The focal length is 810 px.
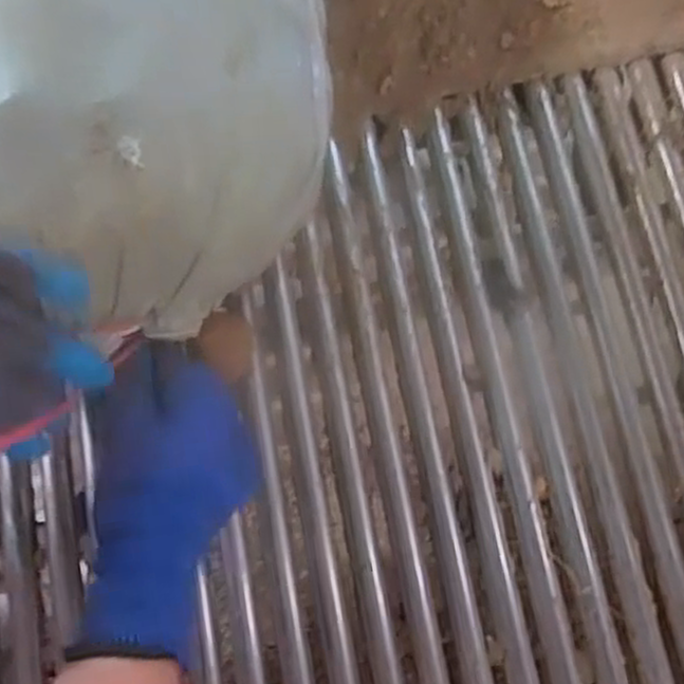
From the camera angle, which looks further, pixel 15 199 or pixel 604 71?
pixel 604 71

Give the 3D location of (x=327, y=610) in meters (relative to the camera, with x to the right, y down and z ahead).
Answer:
(-0.009, 0.165, 0.487)

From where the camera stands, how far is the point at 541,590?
0.467m

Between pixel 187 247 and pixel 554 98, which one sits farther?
pixel 554 98

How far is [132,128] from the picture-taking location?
1.232 ft

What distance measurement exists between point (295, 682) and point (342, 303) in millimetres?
245

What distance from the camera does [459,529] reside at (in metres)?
0.489

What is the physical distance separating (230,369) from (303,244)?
106mm

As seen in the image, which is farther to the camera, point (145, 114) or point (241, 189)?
point (241, 189)

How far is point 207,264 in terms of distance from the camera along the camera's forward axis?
434 mm

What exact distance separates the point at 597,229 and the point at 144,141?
0.314 metres

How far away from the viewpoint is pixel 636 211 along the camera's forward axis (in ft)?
1.814

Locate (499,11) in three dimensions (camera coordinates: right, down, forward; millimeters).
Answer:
(115, -234, 607)

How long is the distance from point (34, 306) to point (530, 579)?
308 mm

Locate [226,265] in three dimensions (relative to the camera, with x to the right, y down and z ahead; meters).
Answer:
(-0.061, -0.039, 0.456)

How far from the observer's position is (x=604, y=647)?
1.476ft

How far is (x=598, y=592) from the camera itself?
1.509ft

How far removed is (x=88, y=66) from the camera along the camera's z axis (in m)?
0.374

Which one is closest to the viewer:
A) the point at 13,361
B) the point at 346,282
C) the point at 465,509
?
the point at 13,361

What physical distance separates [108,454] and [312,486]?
5.32 inches

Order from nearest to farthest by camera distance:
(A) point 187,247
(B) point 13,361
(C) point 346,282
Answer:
(B) point 13,361 → (A) point 187,247 → (C) point 346,282

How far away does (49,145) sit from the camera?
373 mm

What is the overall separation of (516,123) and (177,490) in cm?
34.9
